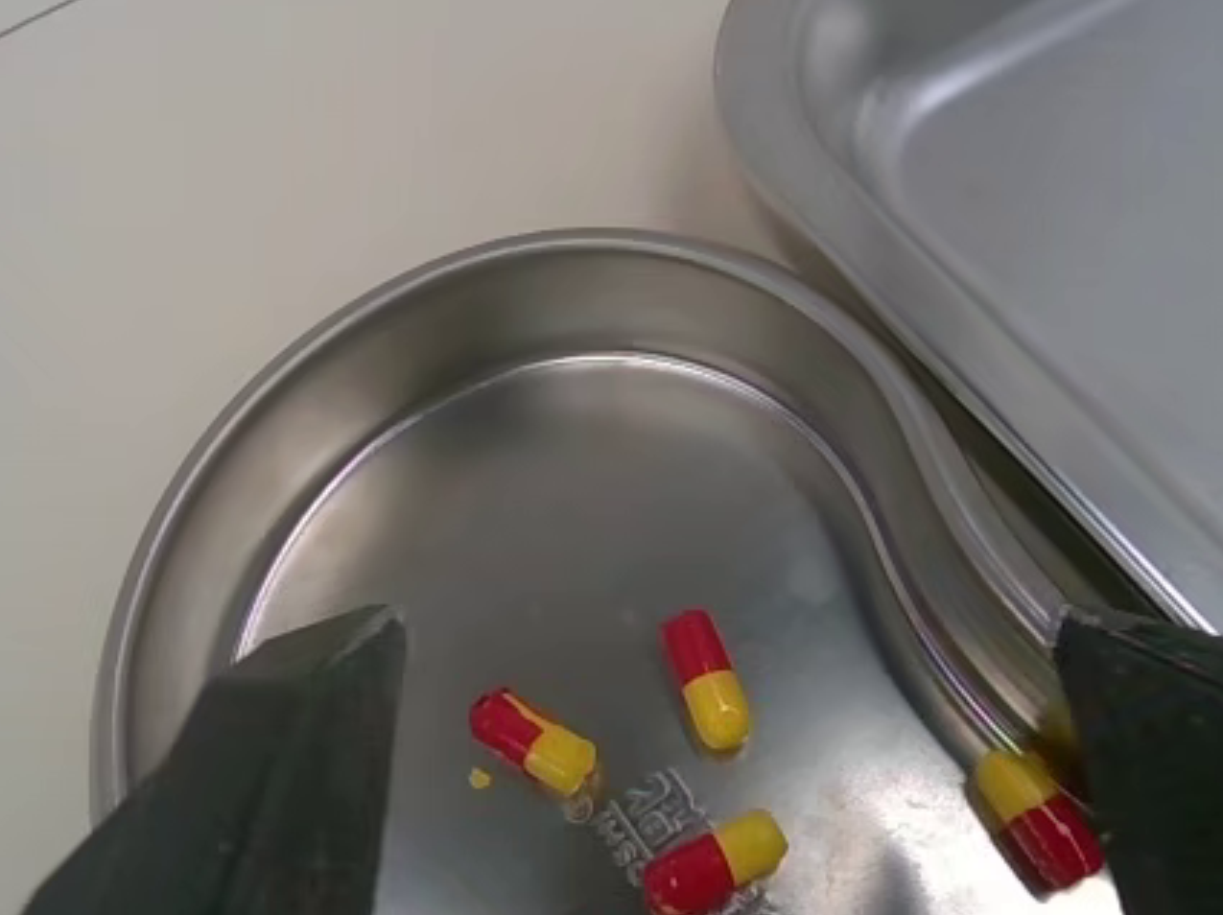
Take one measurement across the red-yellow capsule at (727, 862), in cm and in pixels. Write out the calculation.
Physical size ≈ 1.8 cm
Endpoints: (649, 899), (785, 836)
Size in the image = √((785 − 649)² + (899 − 836)²) = 150 px
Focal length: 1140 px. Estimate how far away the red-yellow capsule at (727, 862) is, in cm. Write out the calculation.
Distance from the camera = focal length × physical size ÷ size in the image = 1140 × 1.8 ÷ 150 = 13.7 cm
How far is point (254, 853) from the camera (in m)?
0.065
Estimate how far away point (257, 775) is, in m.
0.069
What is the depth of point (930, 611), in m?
0.147
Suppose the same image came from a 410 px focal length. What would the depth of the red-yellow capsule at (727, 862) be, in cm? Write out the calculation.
Distance from the camera = focal length × physical size ÷ size in the image = 410 × 1.8 ÷ 150 = 4.9 cm
